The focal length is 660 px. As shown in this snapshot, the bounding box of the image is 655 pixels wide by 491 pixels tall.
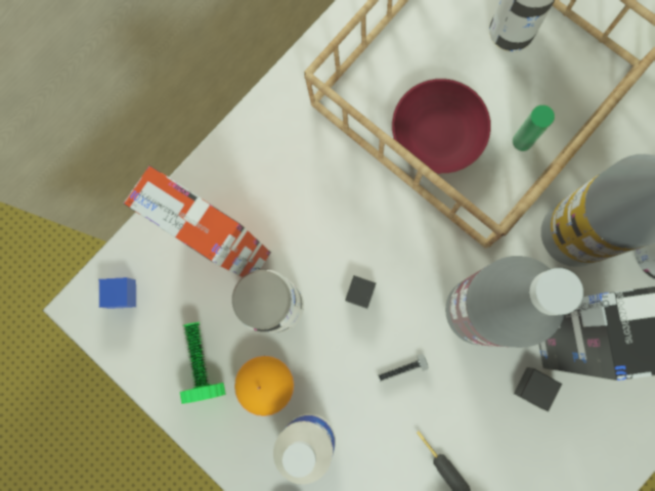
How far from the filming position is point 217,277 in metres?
0.749

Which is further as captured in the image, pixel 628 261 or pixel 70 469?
pixel 70 469

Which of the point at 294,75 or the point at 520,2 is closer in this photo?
the point at 520,2

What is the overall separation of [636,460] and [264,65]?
1.142 metres

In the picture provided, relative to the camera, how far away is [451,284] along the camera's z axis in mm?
733

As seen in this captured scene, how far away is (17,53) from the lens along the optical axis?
868mm

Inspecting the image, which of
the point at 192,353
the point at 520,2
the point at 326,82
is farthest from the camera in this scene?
the point at 326,82

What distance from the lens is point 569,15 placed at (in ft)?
2.494

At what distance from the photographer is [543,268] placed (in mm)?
528

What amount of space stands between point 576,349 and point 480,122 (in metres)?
0.281

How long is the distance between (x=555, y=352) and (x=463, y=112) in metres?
0.286

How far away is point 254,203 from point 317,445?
0.933 ft

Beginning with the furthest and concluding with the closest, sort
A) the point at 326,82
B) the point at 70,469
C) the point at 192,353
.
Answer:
the point at 70,469 > the point at 326,82 > the point at 192,353

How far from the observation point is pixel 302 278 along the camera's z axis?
0.743m

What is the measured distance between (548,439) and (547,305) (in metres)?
0.336

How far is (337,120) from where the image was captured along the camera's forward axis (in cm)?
75.6

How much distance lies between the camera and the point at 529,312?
0.472 m

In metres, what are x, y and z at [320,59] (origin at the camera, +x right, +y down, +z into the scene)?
(-0.007, -0.193, 0.683)

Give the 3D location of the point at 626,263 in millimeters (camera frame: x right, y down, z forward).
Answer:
(330, 20, 725)

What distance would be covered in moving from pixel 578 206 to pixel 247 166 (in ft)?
1.201

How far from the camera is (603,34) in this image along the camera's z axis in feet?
2.449

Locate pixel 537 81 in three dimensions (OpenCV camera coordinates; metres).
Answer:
(0.243, -0.190, 0.760)
